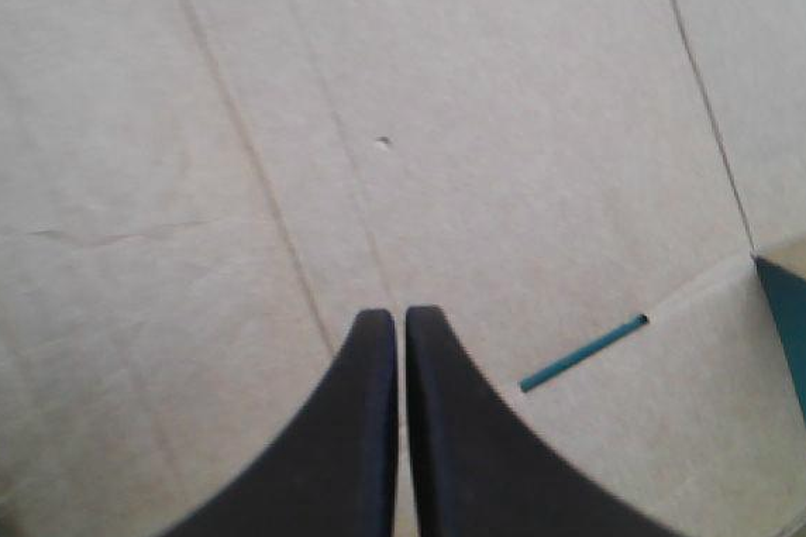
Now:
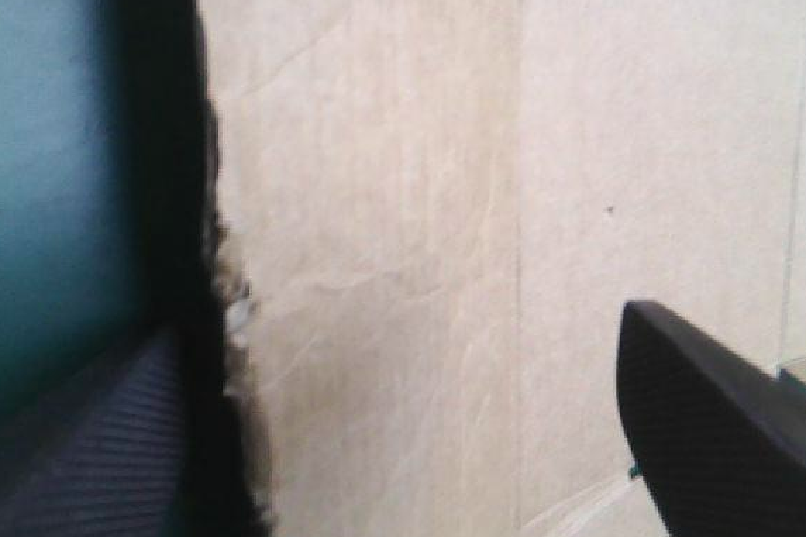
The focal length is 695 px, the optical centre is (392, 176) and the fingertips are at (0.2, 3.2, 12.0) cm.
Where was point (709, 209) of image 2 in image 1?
[541, 110]
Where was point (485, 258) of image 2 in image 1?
[201, 207]
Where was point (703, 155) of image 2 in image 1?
[507, 61]
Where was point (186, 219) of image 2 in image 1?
out of view
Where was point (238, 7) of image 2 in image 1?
out of view
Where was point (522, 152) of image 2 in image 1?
[236, 111]
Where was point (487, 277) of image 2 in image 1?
[211, 223]
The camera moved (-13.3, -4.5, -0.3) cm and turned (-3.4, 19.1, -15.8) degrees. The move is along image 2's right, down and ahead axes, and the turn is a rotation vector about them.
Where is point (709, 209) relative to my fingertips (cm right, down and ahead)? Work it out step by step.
Same point in image 1: (541, 110)
Lens distortion: small
Without the rotation = (541, 110) rotated by (3.4, -19.1, 15.8) degrees = (328, 81)
Shift in x = 328 - 709 = -381 px
Pixels from centre = 328 - 392 = -64 px
Depth = (focal length * move right - pixels from centre * move ahead) / shift = (695 * (-13.3) - (-64) * (-0.3)) / (-381) = (-9243.5 - 19.2) / (-381) = -9262.7 / (-381) = 24.3 cm
Right of the camera = (x - centre x) * depth / focal length = (709 - 392) * 24.3 / 695 = 11.1 cm
Down from the camera = (y - centre y) * depth / focal length = (209 - 176) * 24.3 / 695 = 1.2 cm
From the fingertips = (right, down, depth) - fingertips = (11.1, 1.2, 24.3) - (0.2, 3.2, 12.0) = (10.9, -2.0, 12.3) cm
If I closed now, would that point be between the fingertips? no
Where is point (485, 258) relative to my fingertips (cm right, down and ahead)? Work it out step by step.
Same point in image 1: (201, 207)
Lens distortion: small
Without the rotation = (201, 207) rotated by (3.4, -19.1, 15.8) degrees = (-78, 70)
Shift in x = -78 - 485 = -563 px
Pixels from centre = -78 - 392 = -470 px
Depth = (focal length * move right - pixels from centre * move ahead) / shift = (695 * (-13.3) - (-470) * (-0.3)) / (-563) = (-9243.5 - 141) / (-563) = -9384.5 / (-563) = 16.7 cm
Right of the camera = (x - centre x) * depth / focal length = (485 - 392) * 16.7 / 695 = 2.2 cm
Down from the camera = (y - centre y) * depth / focal length = (258 - 176) * 16.7 / 695 = 2.0 cm
From the fingertips = (right, down, depth) - fingertips = (2.2, 2.0, 16.7) - (0.2, 3.2, 12.0) = (2.0, -1.2, 4.7) cm
If I closed now, would that point be between the fingertips? no
